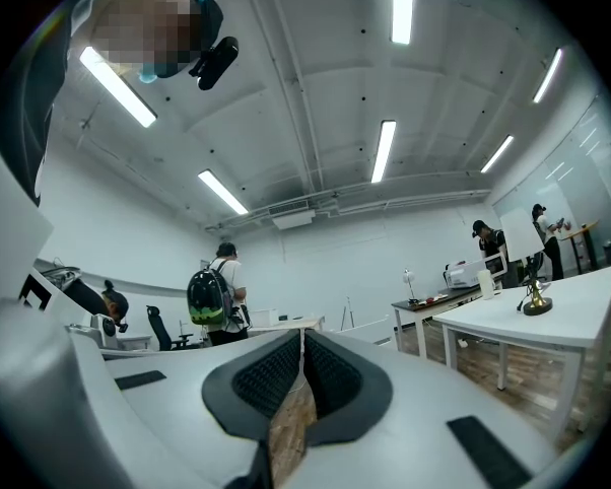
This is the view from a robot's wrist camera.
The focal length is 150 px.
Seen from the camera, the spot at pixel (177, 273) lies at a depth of 237.5 cm.
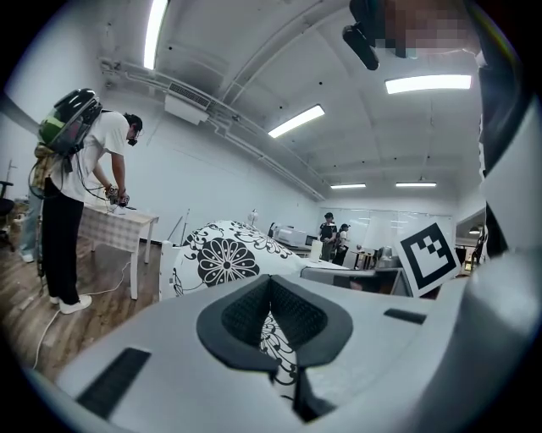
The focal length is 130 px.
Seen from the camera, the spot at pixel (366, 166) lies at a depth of 360.4 cm.
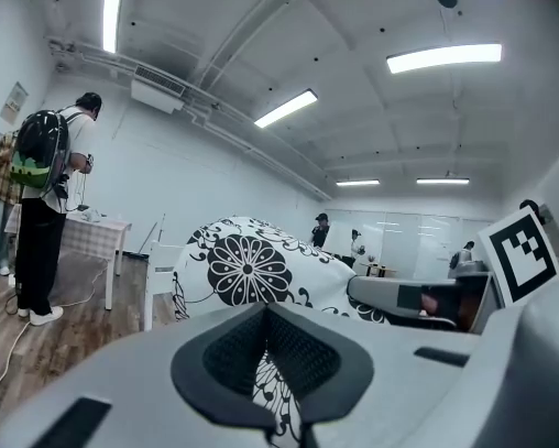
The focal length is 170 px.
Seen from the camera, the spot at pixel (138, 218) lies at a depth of 240.2 cm.
